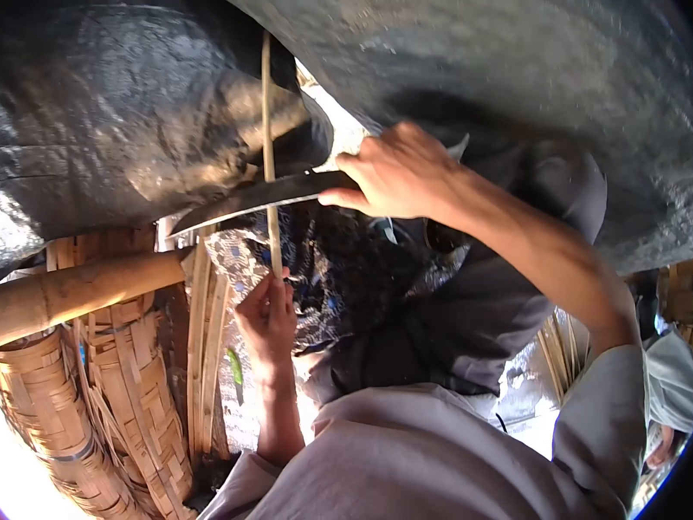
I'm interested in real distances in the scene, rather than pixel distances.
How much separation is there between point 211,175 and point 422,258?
1.402 feet

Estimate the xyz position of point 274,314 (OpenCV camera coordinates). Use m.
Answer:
(-0.078, 0.060, 0.276)

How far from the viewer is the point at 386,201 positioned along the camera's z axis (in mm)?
235

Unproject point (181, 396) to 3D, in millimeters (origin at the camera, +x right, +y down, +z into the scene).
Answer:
(-527, 455, 660)

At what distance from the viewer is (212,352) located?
22.90 inches

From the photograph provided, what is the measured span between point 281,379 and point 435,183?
0.25 metres

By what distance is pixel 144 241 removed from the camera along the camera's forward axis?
0.51 metres

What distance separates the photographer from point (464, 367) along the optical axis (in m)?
0.35

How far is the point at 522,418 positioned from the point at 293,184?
0.78 metres

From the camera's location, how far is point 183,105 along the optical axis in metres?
0.26

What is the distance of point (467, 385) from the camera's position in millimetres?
354

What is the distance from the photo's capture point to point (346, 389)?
1.258 ft

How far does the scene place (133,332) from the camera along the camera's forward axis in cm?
45.2

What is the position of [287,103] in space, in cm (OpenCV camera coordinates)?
(-9.9, -27.4, 39.8)

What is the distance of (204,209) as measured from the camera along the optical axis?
318 mm
